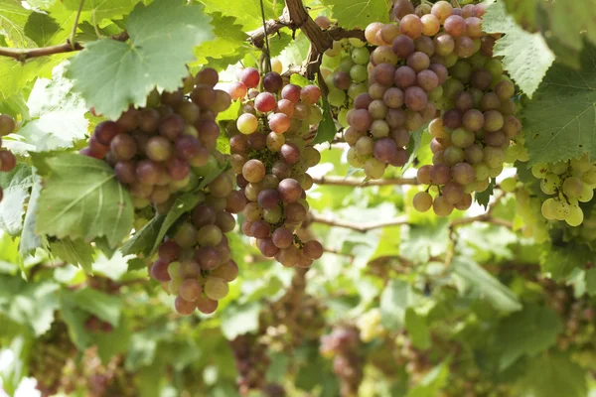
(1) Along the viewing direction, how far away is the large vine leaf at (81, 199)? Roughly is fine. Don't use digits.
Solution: eighty-six centimetres
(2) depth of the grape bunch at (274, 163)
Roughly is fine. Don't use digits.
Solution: one hundred centimetres
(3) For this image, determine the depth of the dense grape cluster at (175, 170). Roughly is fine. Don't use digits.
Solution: eighty-five centimetres
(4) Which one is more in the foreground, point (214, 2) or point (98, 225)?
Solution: point (98, 225)
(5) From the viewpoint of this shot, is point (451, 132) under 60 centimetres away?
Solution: no
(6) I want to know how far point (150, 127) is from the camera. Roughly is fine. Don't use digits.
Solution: eighty-six centimetres
